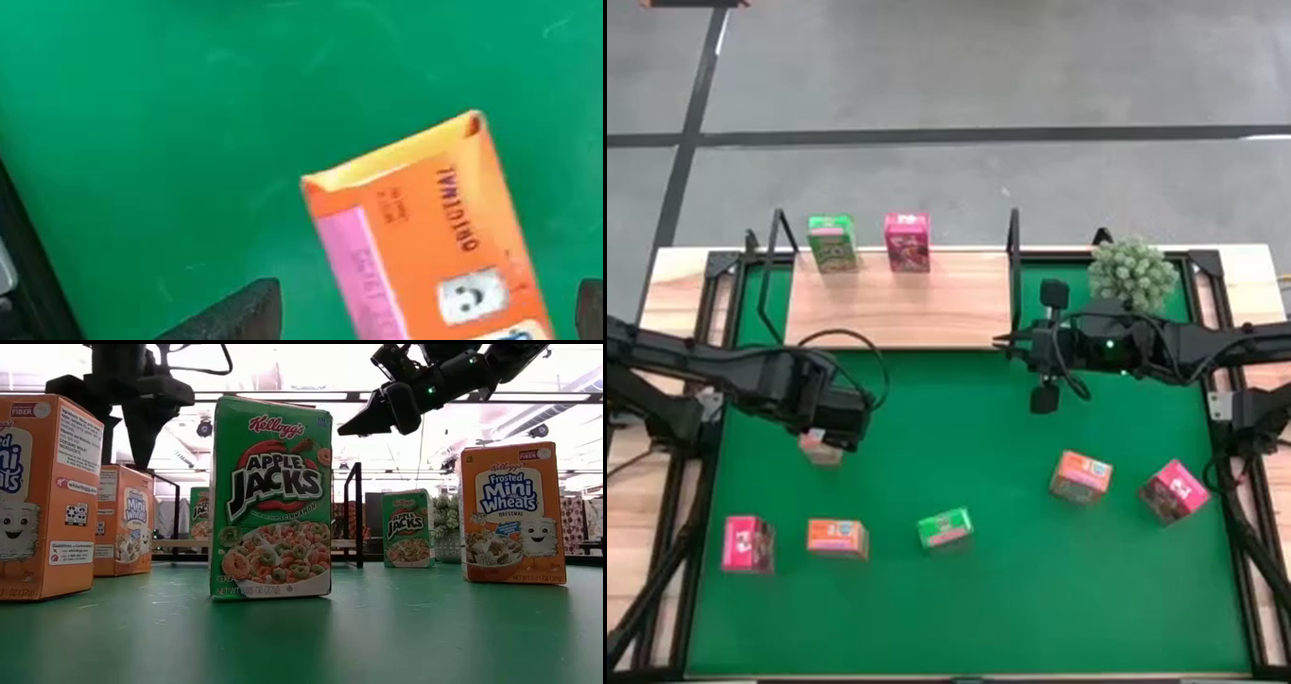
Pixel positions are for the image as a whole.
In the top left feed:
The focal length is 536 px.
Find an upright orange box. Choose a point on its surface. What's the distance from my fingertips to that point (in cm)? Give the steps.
Where the fingertips would meet: at (431, 301), depth ~ 11.0 cm
Upright orange box: at (444, 294), depth ~ 11.1 cm
Forward = object depth - fingertip depth = 11.1 - 11.0 = 0.1 cm
Right of the fingertips ~ 0.3 cm
Down from the fingertips ~ -0.1 cm
Total distance = sqrt(forward**2 + right**2 + down**2) = sqrt(0.1**2 + 0.3**2 + (-0.1)**2) = 0.3 cm
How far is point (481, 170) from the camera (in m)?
0.109
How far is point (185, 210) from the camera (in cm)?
23.8
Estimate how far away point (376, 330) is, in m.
0.116
